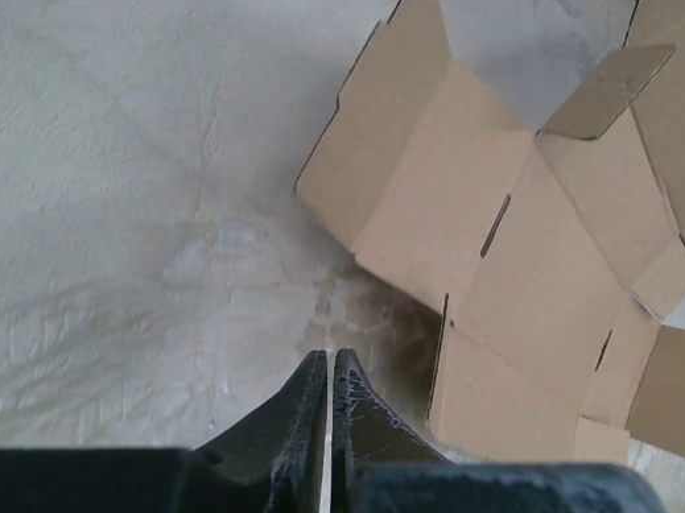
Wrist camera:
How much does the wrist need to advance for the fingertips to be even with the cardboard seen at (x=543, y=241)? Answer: Roughly 3.9 inches.
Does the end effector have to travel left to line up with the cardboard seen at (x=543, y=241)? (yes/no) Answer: No.
